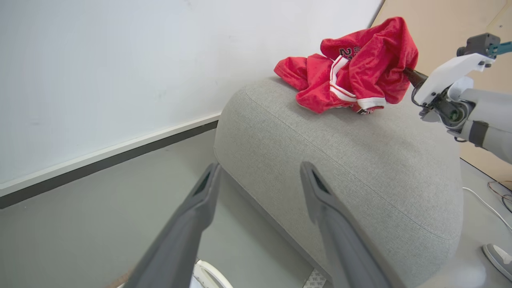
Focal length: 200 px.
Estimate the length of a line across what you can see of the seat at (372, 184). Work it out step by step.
Actual size ≈ 53.6 cm
Edges: (226, 172), (463, 192)
Apparent size = √((463 - 226)² + (192 - 172)²) = 238 px
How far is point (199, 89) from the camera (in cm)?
66.0
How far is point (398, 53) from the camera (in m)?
0.36
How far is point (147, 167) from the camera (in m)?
0.63
